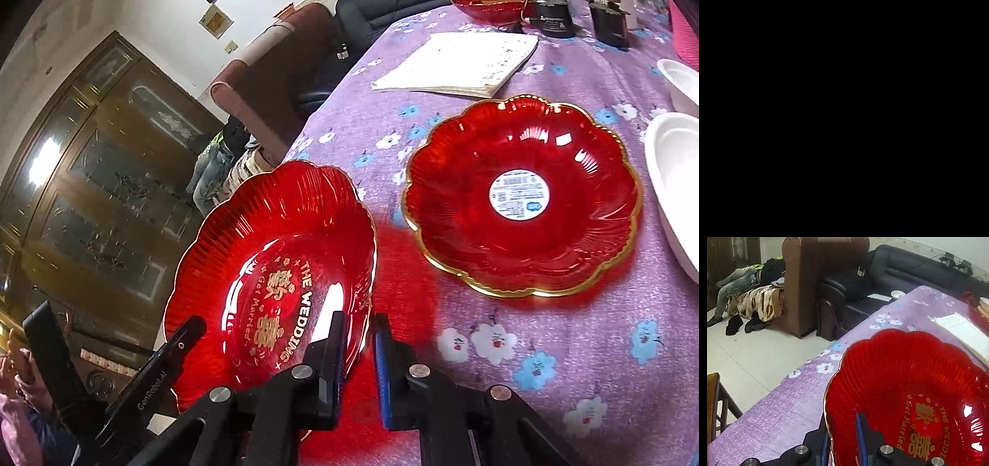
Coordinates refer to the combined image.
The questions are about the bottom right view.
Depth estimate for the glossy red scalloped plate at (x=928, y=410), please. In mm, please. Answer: Looks like 157 millimeters.
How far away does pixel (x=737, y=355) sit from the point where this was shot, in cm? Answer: Looks like 126.0 centimeters.
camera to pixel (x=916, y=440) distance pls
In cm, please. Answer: About 13.1 centimeters from the camera.
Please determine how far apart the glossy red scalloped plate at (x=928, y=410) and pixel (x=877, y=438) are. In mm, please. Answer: They're about 102 millimeters apart.
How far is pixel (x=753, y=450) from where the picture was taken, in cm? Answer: Depth: 11.8 centimeters.
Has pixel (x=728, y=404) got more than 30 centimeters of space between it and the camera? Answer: yes
